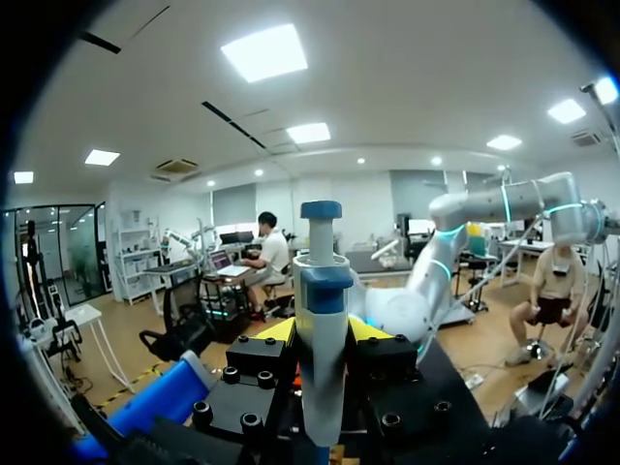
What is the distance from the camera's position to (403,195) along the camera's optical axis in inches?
200.72

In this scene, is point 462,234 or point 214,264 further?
point 214,264

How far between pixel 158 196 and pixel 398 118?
5.287 metres

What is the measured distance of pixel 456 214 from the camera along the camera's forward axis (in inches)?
18.87

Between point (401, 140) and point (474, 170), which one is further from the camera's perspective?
point (474, 170)

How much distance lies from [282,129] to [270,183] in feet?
9.486

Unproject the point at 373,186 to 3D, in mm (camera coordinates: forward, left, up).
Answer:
(5152, -1407, 1461)

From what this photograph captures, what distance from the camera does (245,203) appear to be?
5.628 metres

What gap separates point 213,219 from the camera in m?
5.818

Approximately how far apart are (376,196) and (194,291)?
4.848 m

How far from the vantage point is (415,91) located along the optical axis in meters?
1.694

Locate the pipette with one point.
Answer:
(321, 311)

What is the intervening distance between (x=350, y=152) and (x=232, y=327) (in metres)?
3.575

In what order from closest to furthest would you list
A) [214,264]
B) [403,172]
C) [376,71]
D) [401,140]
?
[376,71]
[214,264]
[401,140]
[403,172]

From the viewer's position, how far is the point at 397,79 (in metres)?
1.525

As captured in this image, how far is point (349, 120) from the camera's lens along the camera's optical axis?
2579mm

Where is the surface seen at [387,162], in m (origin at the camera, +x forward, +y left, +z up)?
(4.369, -1.564, 1.861)

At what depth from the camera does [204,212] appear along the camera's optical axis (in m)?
5.715
